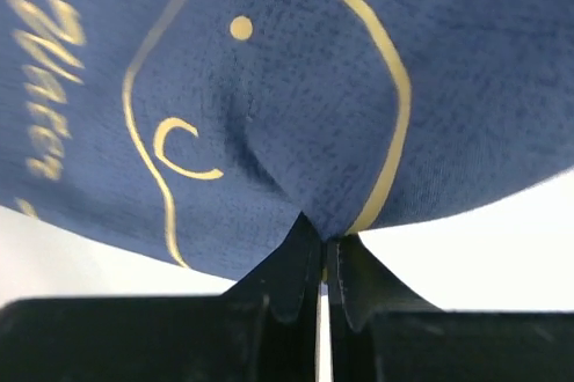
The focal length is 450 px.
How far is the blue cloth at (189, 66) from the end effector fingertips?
7.2 centimetres.
